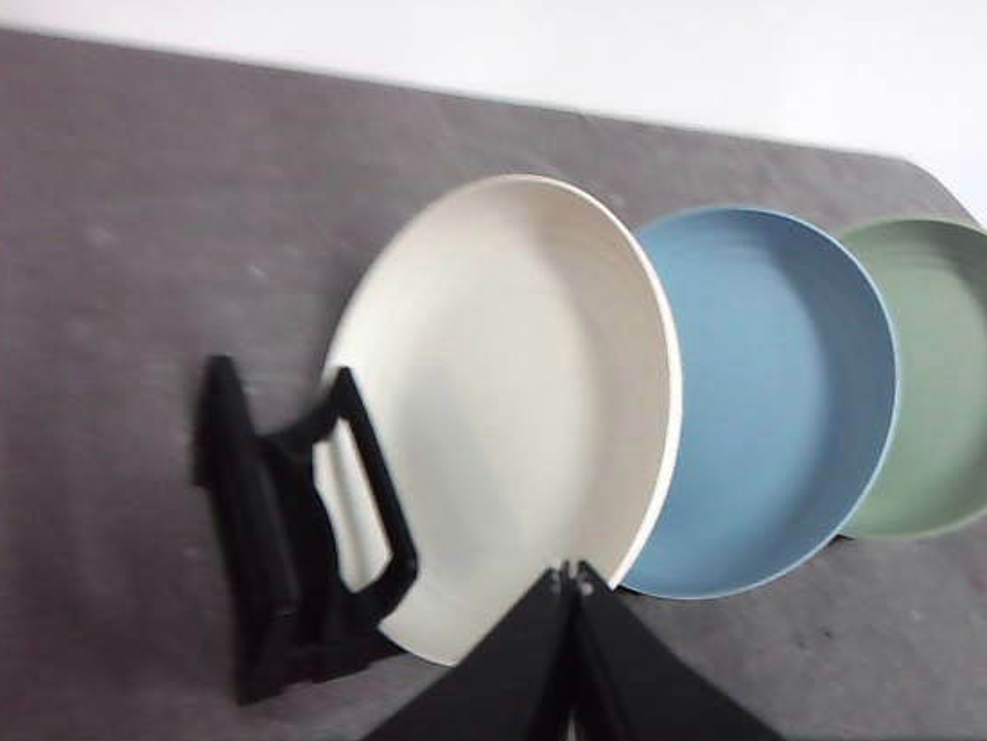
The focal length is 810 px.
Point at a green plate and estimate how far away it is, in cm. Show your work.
Position in the image: (973, 311)
Endpoints: (952, 222), (956, 525)
Apparent size = sqrt((956 - 952)**2 + (525 - 222)**2) = 303 px
Physical size ~ 18.2 cm
Depth = focal length * physical size / apparent size = 810 * 18.2 / 303 = 48.7 cm
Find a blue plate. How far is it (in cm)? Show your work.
Position in the image: (781, 316)
Endpoints: (757, 583), (771, 212)
Apparent size = sqrt((771 - 757)**2 + (583 - 212)**2) = 371 px
Physical size ~ 18.4 cm
Depth = focal length * physical size / apparent size = 810 * 18.4 / 371 = 40.2 cm
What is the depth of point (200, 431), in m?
0.378
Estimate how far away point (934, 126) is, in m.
1.051
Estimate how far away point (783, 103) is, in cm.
91.4
